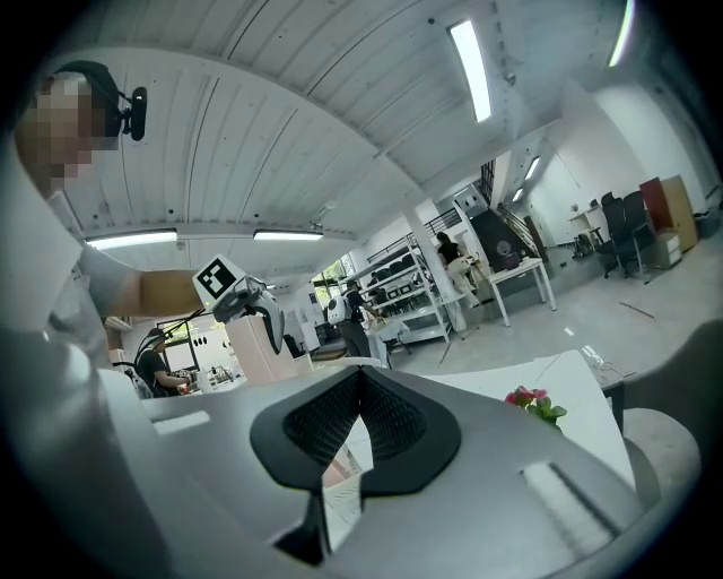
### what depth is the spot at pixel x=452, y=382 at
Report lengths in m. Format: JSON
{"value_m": 0.564}

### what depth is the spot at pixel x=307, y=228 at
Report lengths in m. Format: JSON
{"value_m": 3.173}

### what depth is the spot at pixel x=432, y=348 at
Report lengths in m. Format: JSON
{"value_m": 2.755}

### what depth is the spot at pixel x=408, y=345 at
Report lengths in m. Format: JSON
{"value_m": 3.367}

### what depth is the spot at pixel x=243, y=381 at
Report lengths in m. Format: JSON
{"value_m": 1.590}

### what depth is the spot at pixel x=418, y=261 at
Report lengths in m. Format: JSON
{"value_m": 2.945}

